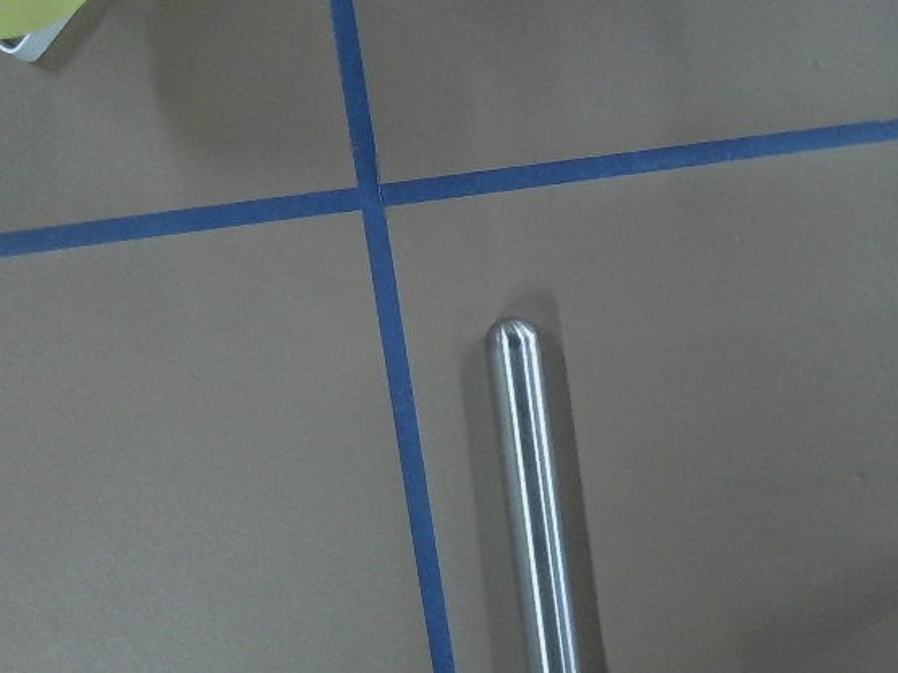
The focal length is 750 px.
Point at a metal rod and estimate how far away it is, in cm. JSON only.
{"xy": [529, 476], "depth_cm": 32.9}
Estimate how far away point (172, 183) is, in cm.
31.5
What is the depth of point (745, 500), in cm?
34.9
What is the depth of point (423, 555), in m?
0.336
